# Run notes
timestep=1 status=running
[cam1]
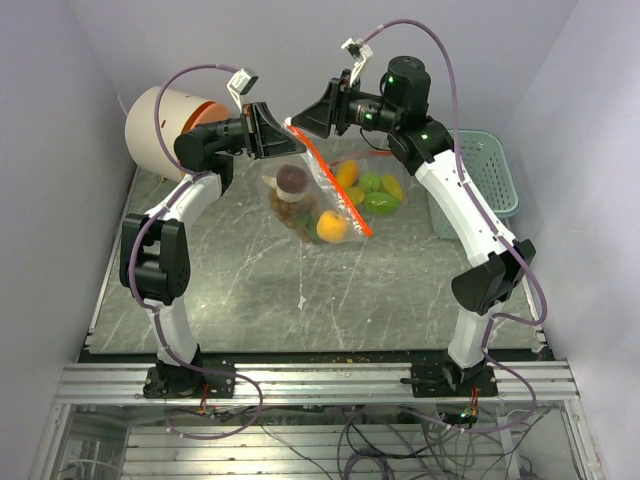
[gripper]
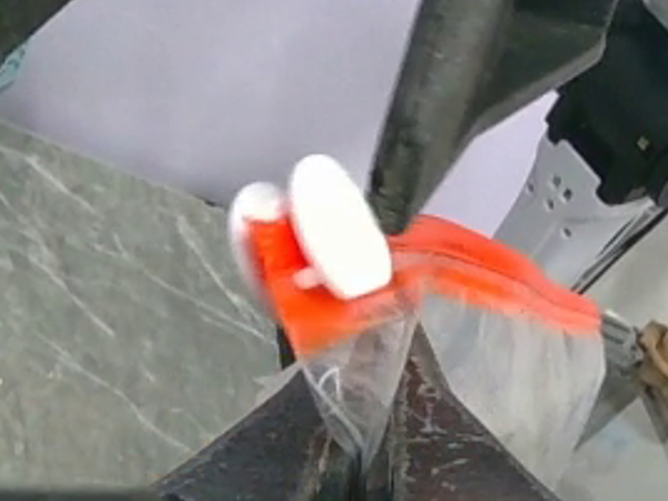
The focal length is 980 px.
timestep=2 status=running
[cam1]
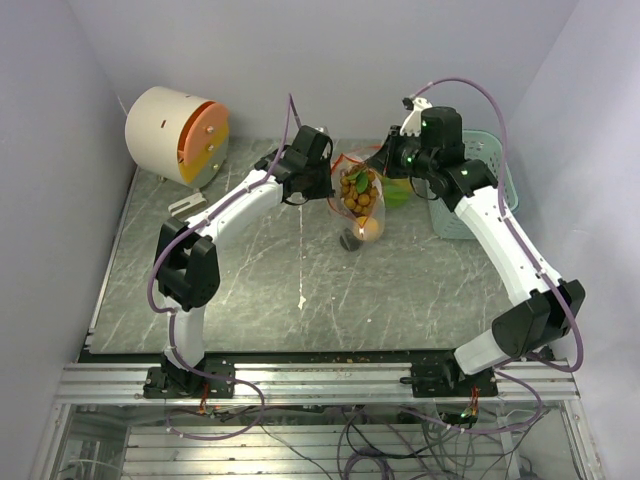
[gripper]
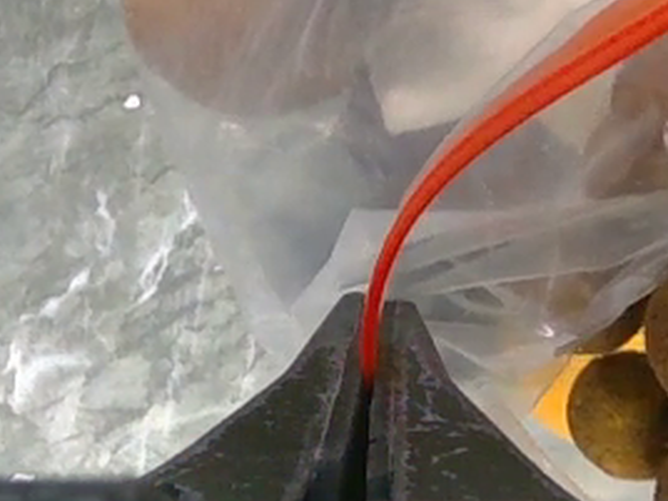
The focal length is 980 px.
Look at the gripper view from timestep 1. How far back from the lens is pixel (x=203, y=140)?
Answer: 89.3 cm.
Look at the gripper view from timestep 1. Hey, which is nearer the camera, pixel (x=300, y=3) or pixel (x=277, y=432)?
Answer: Pixel (x=277, y=432).
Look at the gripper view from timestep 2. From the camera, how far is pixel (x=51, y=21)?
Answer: 28.4 cm.
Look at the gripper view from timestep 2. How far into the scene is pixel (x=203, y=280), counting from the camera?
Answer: 31.4 cm.
